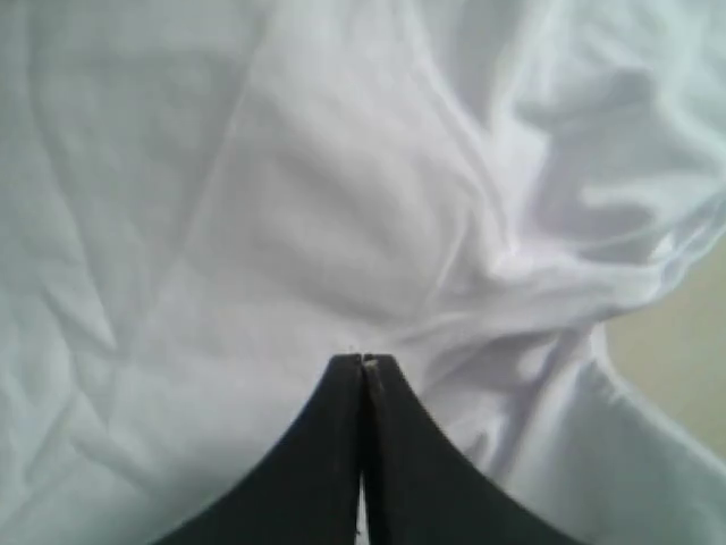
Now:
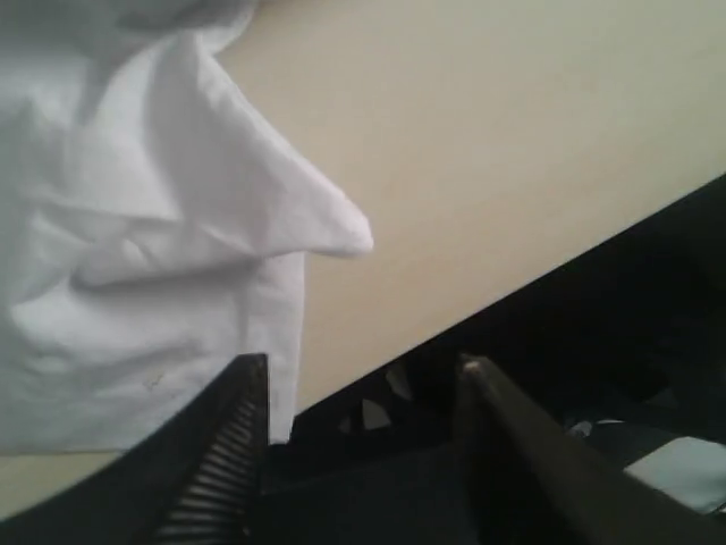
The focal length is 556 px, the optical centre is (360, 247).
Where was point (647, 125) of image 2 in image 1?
out of view
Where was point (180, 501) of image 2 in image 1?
on the gripper
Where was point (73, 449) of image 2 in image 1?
out of view
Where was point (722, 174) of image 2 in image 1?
out of view
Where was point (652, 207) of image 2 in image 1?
out of view
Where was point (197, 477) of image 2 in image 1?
on the gripper
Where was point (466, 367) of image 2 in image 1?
on the gripper
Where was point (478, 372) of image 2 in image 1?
on the gripper
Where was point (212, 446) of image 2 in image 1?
on the gripper
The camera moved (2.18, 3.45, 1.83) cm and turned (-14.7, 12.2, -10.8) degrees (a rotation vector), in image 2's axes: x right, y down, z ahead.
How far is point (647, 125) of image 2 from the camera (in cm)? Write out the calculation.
Same point in image 1: out of view, so can't triangulate
Estimated depth ≈ 23.7 cm
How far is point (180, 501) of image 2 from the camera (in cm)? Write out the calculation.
Same point in image 1: it moves with the camera, so can't triangulate
Estimated depth ≈ 6.7 cm
